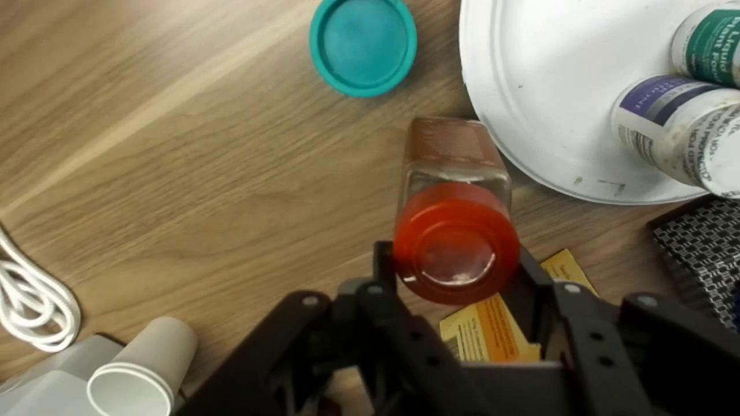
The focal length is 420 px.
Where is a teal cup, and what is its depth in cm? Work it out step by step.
Position in the image: (363, 46)
Edges: (309, 49), (416, 49)
Apparent span = 416 - 309 = 107 px
Physical span ≈ 5.1 cm
Depth = focal length × physical span / apparent span = 420 × 5.1 / 107 = 20.0 cm
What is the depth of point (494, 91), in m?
0.24
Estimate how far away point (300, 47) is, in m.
0.25
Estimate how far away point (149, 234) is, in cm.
32.2
